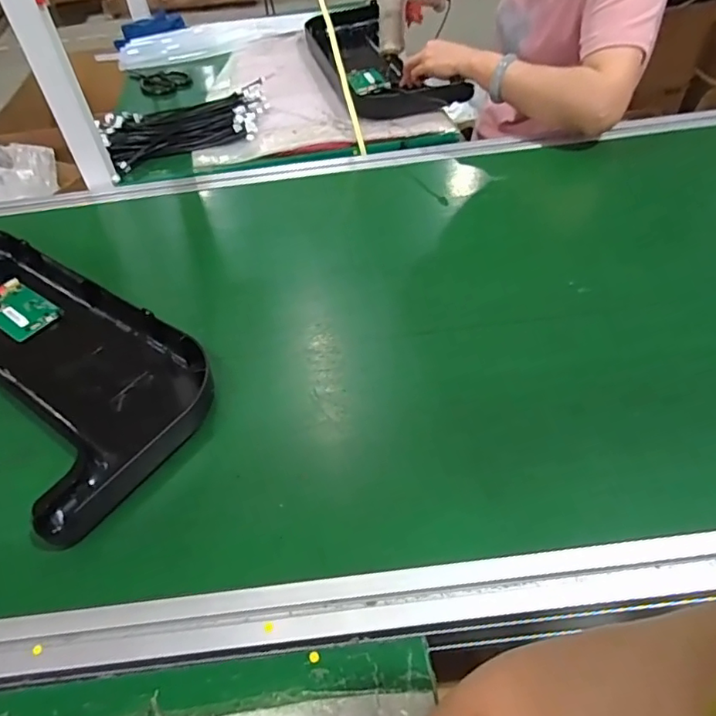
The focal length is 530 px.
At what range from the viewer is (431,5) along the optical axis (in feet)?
3.39

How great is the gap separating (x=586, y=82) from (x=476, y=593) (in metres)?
0.70

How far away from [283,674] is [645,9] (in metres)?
0.93

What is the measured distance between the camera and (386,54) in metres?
0.99

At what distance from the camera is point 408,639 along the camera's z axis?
1.214 ft

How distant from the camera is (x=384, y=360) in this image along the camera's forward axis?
2.265 feet

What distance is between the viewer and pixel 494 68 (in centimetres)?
82.6

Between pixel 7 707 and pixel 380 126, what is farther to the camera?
pixel 380 126

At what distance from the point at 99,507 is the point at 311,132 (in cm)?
66.3

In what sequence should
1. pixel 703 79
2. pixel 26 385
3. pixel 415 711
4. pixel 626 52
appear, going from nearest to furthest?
pixel 415 711, pixel 26 385, pixel 626 52, pixel 703 79

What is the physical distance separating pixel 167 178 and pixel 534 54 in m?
0.64

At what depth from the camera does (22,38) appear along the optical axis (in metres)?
0.66

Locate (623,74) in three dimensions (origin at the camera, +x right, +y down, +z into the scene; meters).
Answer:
(0.361, -0.388, 0.756)

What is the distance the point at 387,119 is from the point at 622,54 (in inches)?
13.53

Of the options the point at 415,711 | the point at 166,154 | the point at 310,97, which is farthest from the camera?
the point at 310,97

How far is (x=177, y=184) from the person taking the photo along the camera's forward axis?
2.666 feet

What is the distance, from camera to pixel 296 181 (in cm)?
83.7

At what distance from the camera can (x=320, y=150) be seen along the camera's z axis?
2.803ft

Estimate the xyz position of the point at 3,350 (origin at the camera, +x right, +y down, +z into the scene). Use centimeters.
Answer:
(-39.4, -0.9, 57.0)

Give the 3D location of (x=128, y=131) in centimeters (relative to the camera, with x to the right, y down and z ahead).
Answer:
(-38.4, -37.7, 87.1)

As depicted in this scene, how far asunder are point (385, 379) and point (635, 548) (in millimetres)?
340

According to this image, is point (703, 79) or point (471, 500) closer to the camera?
point (471, 500)

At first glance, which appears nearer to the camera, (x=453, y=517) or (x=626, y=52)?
(x=453, y=517)
